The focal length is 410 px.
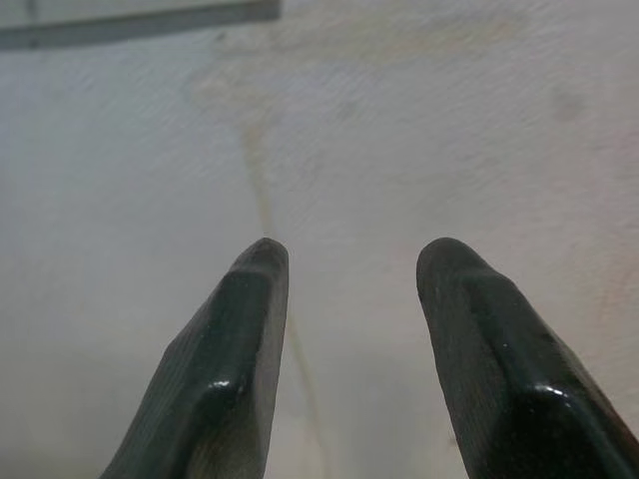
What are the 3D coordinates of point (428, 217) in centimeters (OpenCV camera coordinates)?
(6.5, -1.1, 24.3)

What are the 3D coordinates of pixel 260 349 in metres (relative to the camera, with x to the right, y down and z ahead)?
(-0.009, 0.018, 0.062)

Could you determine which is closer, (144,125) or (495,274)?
(495,274)

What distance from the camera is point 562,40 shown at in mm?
189

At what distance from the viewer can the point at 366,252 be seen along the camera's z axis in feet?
0.86

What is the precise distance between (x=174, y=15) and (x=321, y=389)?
0.28 meters

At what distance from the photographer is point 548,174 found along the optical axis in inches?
8.70

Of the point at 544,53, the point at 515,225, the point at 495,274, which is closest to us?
the point at 495,274

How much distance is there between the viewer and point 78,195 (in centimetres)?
27.0

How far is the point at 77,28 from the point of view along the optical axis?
0.21 m

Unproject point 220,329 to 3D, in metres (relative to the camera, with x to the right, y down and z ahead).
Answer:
(-0.015, 0.015, 0.062)

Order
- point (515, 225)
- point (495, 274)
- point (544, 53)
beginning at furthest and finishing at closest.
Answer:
point (515, 225)
point (544, 53)
point (495, 274)

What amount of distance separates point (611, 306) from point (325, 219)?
19.0 cm

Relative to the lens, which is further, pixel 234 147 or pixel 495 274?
pixel 234 147

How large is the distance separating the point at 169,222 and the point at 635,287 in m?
0.30

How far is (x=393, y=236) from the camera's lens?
25.2cm

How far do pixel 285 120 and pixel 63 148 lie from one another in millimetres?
145

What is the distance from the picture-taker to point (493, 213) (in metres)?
0.24

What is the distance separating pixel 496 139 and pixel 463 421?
180 mm

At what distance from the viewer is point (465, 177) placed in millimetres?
228

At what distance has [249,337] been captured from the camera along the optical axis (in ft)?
0.20

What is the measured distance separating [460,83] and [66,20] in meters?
0.21

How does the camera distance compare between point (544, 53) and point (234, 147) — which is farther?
point (234, 147)
